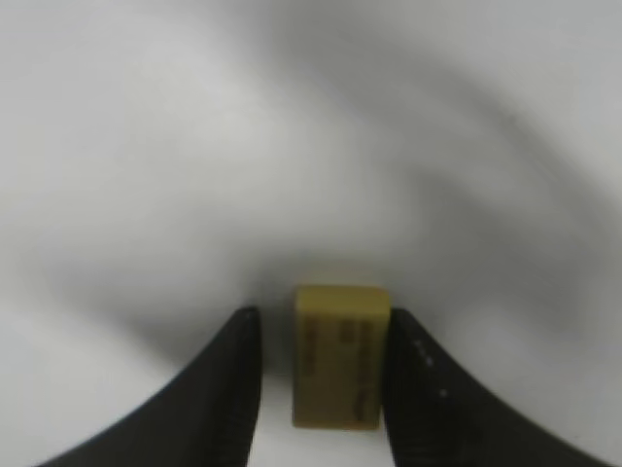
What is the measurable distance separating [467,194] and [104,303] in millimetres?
90

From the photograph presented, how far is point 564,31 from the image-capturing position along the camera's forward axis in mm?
97

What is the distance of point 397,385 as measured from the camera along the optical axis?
0.102m

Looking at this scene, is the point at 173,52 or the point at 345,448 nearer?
the point at 173,52

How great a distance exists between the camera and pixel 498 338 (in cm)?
12.0

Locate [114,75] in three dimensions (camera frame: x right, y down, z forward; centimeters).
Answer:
(-4.1, -2.9, 10.1)

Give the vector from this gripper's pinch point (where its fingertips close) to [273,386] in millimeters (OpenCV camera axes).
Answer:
(-12, 9, 5)

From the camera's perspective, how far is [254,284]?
116 millimetres

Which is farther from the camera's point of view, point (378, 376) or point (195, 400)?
point (378, 376)

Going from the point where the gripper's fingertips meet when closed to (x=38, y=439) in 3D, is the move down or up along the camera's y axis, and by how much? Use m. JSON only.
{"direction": "down", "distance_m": 0.025}

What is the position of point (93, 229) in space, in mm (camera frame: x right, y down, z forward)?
(-50, 3, 111)

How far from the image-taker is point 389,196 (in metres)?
0.108

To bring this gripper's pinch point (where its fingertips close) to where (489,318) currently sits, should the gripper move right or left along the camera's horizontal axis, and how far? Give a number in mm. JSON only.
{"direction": "right", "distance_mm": 41}

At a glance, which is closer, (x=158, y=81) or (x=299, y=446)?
(x=158, y=81)

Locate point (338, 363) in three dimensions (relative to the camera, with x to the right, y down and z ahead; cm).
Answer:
(0.6, 3.3, 10.6)

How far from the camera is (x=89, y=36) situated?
0.098 m

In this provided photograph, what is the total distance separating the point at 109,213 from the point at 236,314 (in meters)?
0.037

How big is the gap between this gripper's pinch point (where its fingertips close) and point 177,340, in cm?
3.7

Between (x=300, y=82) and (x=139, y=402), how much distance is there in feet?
0.301

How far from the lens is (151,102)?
0.336 ft

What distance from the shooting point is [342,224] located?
0.111 metres

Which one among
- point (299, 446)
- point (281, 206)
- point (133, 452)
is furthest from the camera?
point (299, 446)

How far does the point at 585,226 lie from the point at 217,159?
0.279 ft

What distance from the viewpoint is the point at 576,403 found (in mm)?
126

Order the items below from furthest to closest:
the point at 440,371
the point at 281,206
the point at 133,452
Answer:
the point at 281,206
the point at 440,371
the point at 133,452

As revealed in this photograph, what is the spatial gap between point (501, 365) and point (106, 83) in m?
0.115
